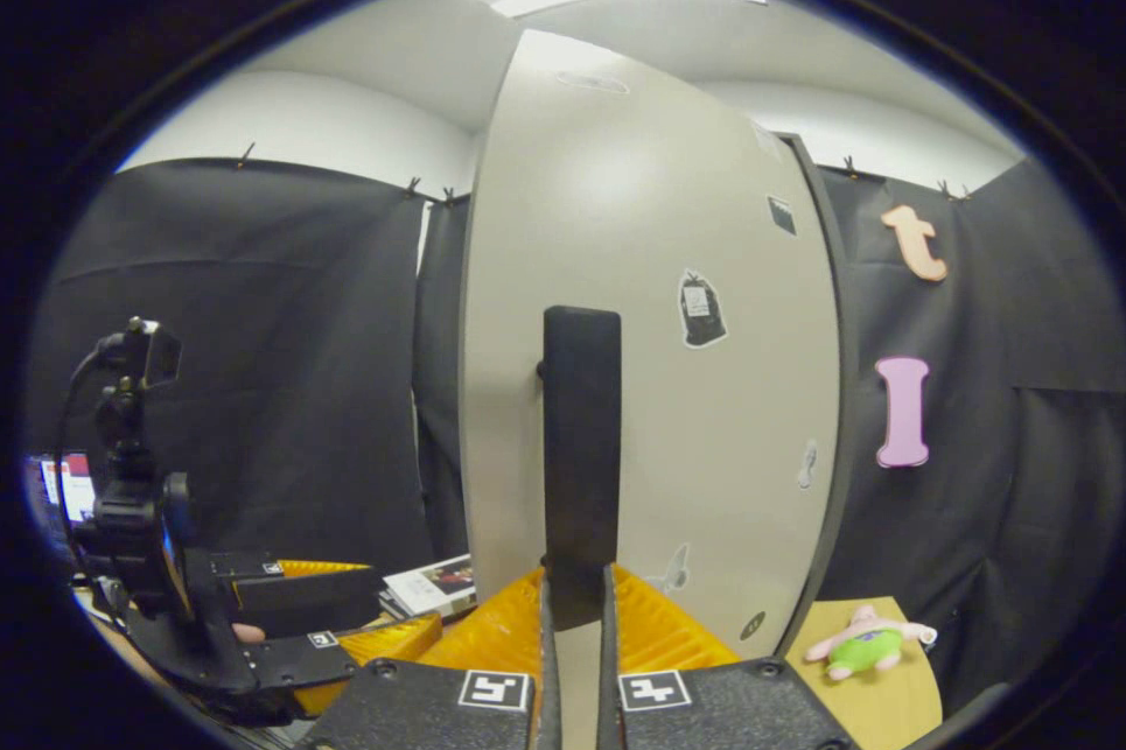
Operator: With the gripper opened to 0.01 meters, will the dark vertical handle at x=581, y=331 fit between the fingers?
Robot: no
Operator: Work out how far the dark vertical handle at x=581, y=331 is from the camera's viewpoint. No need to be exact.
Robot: 0.11 meters
